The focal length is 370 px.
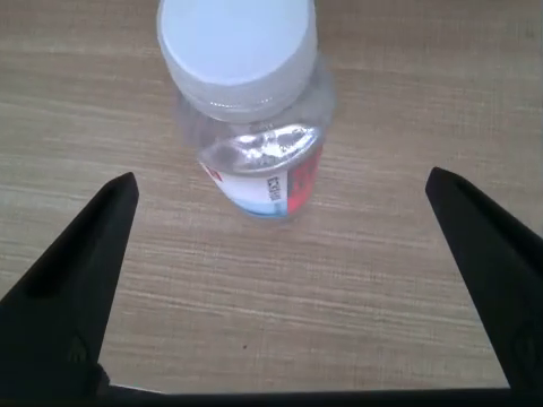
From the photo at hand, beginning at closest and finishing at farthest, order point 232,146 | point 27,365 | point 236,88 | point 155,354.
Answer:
point 27,365 → point 236,88 → point 232,146 → point 155,354

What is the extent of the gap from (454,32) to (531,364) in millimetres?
321

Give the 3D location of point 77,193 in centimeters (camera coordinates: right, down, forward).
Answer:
(-16.1, -0.8, 29.7)

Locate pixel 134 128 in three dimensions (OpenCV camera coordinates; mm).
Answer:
(-118, -64, 309)

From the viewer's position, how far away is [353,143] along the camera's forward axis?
0.998ft

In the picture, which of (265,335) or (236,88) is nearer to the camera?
(236,88)

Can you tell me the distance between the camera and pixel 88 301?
8.3cm

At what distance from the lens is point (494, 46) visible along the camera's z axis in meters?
0.32

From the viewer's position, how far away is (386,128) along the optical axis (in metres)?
0.31

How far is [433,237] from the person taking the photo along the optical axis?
294 millimetres

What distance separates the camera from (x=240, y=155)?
5.32 inches

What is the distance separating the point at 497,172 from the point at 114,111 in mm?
317

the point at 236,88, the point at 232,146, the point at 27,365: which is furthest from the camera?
the point at 232,146

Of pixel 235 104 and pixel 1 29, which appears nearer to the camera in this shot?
pixel 235 104

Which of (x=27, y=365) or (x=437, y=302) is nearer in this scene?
(x=27, y=365)

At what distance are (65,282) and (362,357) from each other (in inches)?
9.82

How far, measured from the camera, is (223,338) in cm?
27.8

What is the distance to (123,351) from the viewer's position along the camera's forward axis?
27.5cm

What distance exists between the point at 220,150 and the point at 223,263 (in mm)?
166

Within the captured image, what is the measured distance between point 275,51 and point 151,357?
252 millimetres

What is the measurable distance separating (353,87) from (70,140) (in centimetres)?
24.5

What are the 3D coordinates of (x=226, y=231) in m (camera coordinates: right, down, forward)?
(-0.035, 0.022, 0.292)

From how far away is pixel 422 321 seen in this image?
28.4 centimetres
